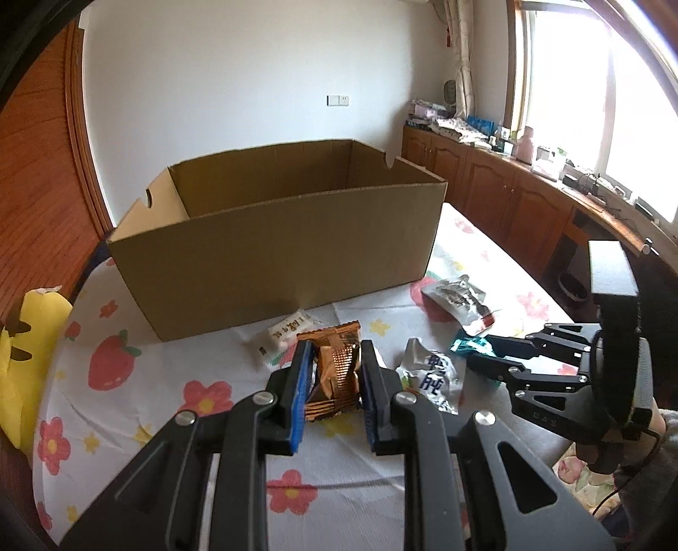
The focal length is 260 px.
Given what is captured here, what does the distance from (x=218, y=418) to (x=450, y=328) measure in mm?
230

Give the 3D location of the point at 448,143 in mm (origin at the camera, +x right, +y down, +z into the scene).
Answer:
(751, -928, 1466)

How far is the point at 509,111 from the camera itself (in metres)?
1.22

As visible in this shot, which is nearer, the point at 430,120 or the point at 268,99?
the point at 268,99

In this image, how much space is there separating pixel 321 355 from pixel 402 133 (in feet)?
7.48

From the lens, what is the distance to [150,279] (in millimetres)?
171

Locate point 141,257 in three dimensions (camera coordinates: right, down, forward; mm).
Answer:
(-148, -18, 156)

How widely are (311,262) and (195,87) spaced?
1.86 metres

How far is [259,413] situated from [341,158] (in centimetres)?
40.5

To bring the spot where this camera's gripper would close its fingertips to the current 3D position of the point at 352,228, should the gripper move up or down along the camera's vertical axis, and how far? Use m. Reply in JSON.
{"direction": "up", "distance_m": 0.079}

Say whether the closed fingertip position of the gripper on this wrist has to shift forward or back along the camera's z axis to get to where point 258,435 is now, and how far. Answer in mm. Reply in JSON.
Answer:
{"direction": "back", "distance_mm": 68}

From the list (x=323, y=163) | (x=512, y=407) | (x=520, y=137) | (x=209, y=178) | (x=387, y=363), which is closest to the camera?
(x=512, y=407)

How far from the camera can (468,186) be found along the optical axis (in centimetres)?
143.4

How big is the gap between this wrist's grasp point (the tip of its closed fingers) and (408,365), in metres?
0.10

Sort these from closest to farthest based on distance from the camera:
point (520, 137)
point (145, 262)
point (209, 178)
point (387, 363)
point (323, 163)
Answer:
point (145, 262), point (387, 363), point (209, 178), point (323, 163), point (520, 137)

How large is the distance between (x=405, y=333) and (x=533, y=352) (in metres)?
0.12

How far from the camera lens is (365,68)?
146.7 centimetres

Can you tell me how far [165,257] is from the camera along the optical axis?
165mm

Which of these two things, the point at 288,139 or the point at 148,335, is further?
the point at 288,139

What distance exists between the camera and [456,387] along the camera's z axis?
18.3 cm

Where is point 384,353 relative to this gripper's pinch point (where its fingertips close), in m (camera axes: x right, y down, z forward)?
(0.042, 0.028, 0.091)

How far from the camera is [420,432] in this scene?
0.06 meters

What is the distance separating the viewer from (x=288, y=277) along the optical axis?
0.22 meters

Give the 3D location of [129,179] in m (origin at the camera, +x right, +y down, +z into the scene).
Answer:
(-1.568, -0.769, 1.381)

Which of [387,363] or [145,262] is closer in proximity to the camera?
[145,262]

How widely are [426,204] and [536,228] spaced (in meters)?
1.25

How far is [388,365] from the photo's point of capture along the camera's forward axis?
0.21m
